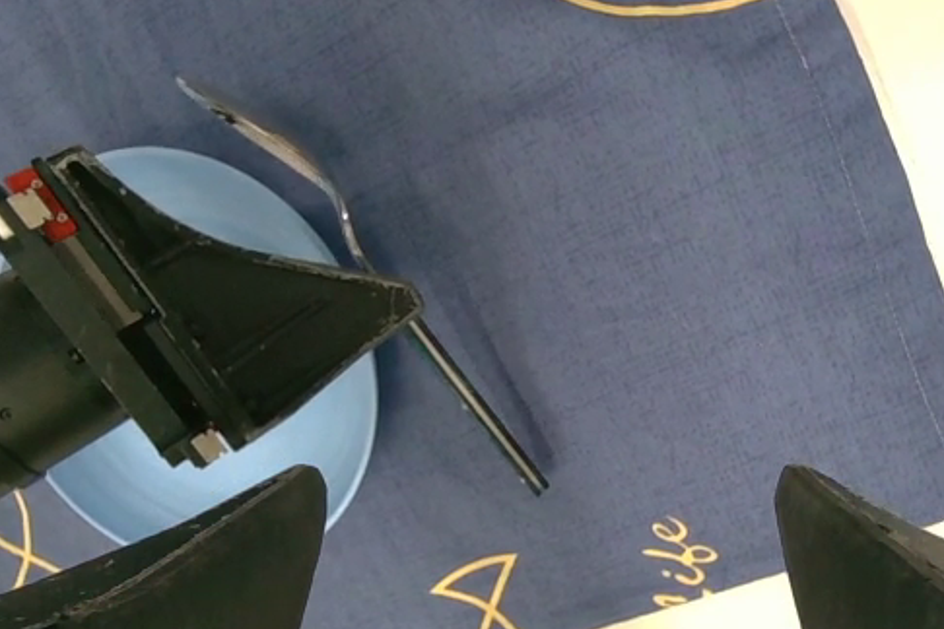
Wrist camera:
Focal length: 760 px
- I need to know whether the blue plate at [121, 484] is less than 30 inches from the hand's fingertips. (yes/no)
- Yes
